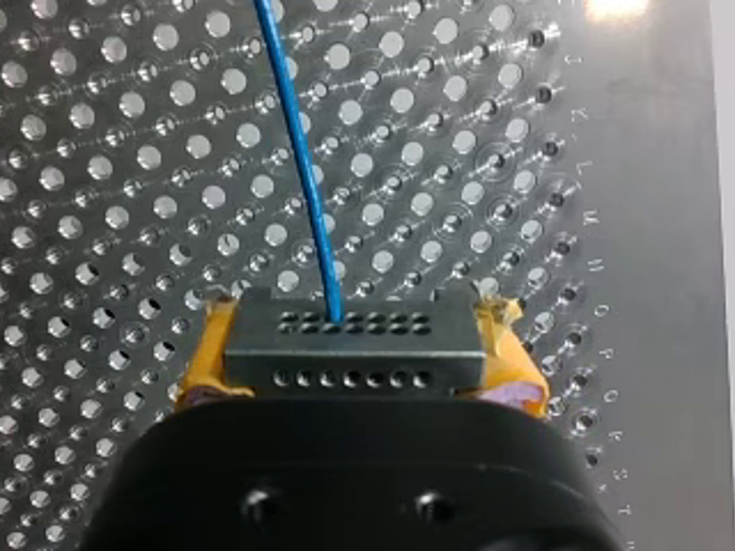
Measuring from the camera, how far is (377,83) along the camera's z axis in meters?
0.285

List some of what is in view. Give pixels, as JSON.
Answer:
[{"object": "connector", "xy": [350, 350]}, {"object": "blue cable", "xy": [311, 182]}]

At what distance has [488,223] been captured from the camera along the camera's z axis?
1.000 ft

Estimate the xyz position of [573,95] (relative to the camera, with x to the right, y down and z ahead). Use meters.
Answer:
(0.084, -0.073, 0.286)

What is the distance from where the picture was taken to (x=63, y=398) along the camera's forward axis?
0.306m

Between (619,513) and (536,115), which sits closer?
(536,115)

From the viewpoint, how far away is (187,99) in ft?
0.894

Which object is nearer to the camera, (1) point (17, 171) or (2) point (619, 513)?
(1) point (17, 171)

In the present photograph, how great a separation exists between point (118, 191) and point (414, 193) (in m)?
0.123

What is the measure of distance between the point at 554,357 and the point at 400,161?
118 millimetres

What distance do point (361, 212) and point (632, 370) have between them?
0.488 ft

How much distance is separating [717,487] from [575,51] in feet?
0.750

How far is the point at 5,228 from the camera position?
282 millimetres

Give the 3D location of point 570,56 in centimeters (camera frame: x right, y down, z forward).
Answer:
(8.1, -8.7, 28.1)

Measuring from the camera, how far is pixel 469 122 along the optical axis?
0.954 feet

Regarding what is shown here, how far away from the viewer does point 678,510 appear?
0.354m

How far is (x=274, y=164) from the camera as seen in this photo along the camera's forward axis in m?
0.283
